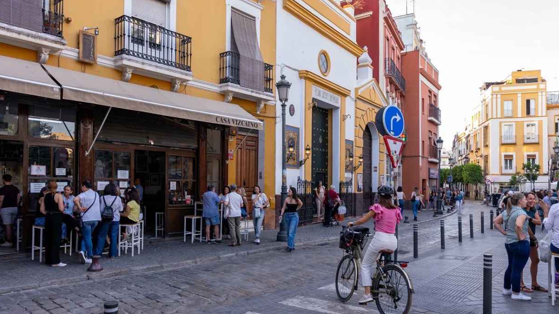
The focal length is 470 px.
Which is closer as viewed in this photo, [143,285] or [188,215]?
[143,285]

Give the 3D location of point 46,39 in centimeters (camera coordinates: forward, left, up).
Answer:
(1004, 496, 250)

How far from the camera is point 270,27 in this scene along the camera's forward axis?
17.2 m

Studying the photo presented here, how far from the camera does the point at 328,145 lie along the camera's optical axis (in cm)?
2190

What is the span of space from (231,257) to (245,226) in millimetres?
3447

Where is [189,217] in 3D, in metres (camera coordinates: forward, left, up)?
(13.04, 2.49, -1.68)

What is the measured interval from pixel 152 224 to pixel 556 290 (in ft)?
35.3

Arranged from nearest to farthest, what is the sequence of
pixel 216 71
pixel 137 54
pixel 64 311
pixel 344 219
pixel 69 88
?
pixel 64 311
pixel 69 88
pixel 137 54
pixel 216 71
pixel 344 219

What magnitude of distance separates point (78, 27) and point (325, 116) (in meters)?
12.7

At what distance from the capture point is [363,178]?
25265mm

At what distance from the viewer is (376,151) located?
88.2ft

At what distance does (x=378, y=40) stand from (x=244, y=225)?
18529mm

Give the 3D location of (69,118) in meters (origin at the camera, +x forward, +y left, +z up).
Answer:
(11.17, 4.97, 0.92)

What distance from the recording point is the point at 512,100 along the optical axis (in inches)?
2357

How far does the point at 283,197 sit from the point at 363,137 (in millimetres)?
11712

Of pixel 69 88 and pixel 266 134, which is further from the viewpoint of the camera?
pixel 266 134

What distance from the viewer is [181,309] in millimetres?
6602

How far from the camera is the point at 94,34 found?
11.4 metres

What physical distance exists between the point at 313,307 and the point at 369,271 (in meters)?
0.97

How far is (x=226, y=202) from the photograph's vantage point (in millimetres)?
12772

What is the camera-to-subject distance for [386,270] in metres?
6.21

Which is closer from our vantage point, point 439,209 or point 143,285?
point 143,285

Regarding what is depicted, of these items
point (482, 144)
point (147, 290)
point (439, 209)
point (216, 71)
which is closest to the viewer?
point (147, 290)
